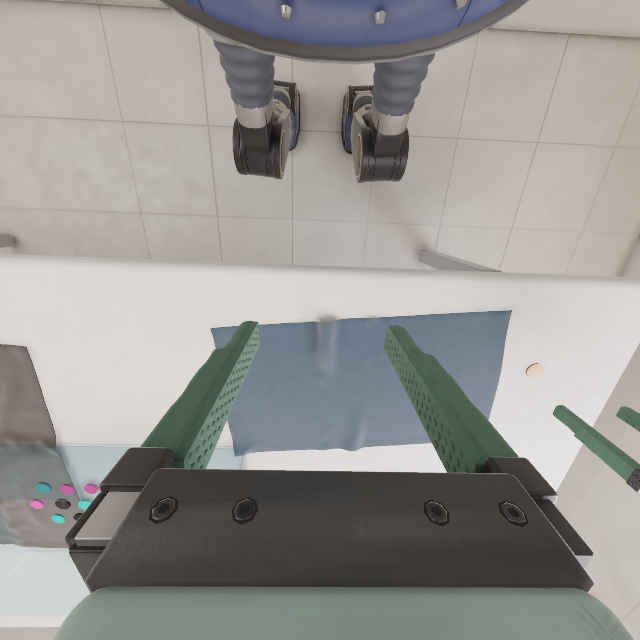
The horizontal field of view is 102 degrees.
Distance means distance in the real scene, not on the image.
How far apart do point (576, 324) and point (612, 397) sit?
1.205 metres

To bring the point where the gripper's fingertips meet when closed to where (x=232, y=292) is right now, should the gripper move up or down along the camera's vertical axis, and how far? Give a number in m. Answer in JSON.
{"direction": "up", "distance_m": 0.051}

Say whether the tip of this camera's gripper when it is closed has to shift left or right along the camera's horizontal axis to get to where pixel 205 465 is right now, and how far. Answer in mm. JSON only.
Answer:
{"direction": "left", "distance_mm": 40}

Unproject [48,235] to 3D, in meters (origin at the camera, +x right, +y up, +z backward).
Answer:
(-1.102, 0.343, -1.056)

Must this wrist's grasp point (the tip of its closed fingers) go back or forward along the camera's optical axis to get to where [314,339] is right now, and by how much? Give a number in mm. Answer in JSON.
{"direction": "forward", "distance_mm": 256}

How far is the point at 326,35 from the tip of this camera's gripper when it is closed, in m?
0.197

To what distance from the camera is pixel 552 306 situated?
41.0 centimetres

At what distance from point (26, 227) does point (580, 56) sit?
2.115 meters

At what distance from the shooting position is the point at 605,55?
0.867 metres

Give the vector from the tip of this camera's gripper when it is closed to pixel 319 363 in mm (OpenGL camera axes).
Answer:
(-3, -63, -269)

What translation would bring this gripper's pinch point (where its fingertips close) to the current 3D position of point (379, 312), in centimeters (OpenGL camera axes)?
(9.2, 2.1, -24.1)

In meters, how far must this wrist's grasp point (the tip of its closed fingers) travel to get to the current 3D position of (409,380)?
0.063

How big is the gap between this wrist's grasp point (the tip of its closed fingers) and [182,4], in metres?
0.235

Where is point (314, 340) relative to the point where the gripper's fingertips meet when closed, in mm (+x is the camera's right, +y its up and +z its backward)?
(-11, -24, -257)

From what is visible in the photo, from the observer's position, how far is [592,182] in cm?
101.0

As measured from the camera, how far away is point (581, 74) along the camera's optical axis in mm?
885

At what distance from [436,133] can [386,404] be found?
999 mm

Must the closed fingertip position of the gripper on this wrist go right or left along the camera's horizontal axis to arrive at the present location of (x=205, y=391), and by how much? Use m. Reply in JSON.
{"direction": "left", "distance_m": 0.044}

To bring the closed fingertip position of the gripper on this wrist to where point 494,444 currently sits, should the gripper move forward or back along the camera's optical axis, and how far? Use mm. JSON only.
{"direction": "back", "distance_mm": 89}

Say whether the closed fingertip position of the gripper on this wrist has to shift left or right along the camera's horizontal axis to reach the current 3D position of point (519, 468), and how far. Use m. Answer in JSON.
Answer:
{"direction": "right", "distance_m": 0.052}
